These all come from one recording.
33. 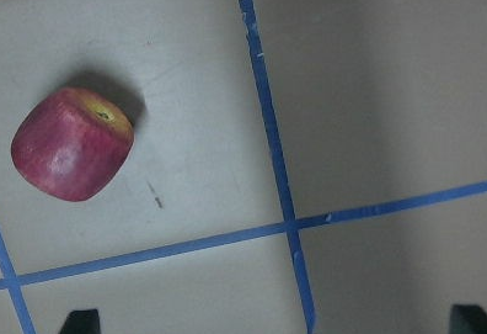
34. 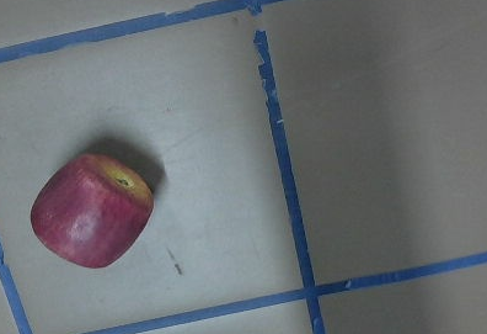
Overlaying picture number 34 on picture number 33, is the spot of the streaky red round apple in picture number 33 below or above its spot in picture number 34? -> above
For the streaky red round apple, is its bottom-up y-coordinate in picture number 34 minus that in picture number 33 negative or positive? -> negative
